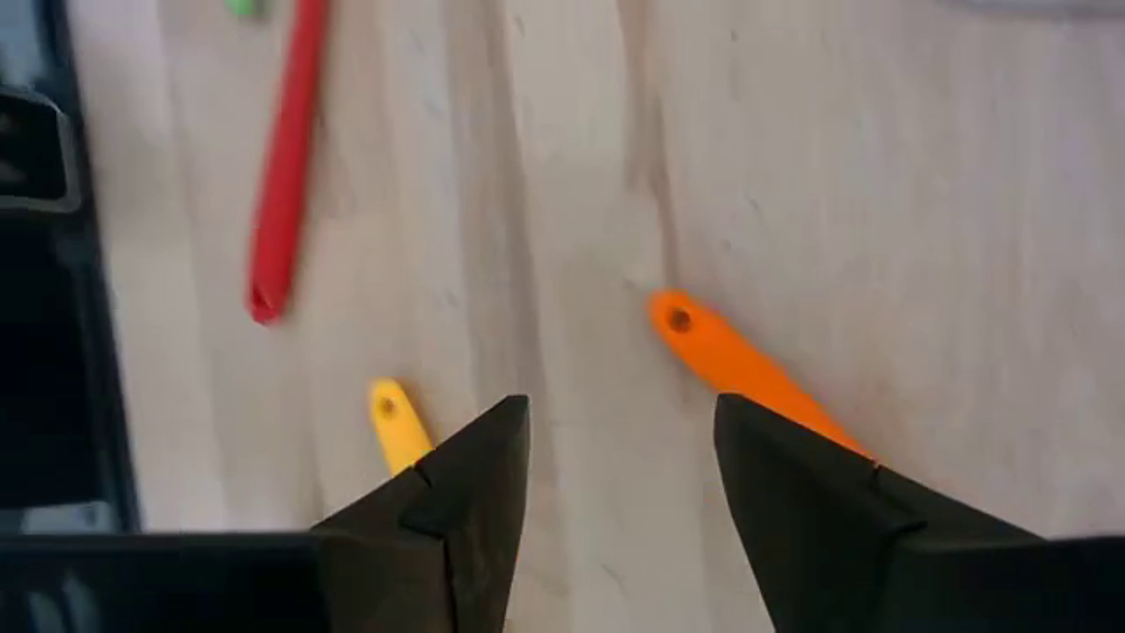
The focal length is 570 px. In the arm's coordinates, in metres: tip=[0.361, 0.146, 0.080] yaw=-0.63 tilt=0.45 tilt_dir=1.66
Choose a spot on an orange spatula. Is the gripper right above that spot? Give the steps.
Orange spatula: at (747, 373)
Spot straight below the gripper: (672, 369)
Gap right in the picture ≈ 0.024 m
Gap up in the picture ≈ 0.000 m
Picture right, in the arm's axes = (cos(yaw), sin(yaw)) = (cos(-0.63), sin(-0.63)) = (0.808, -0.589)
Picture up, in the arm's axes = (-sin(yaw), cos(yaw)) = (0.589, 0.808)
Move = gap right × picture right + gap up × picture up = 0.024 × (0.808, -0.589) + 0.000 × (0.589, 0.808) = (0.019, -0.014) m
Goal = tip + move = (0.361, 0.146) + (0.019, -0.014) = (0.380, 0.132) m
Distance to move = √(0.019² + (-0.014)²) = 0.024 m
Lined up (within 0.02 m)? 0.024 ≥ 0.02, so no
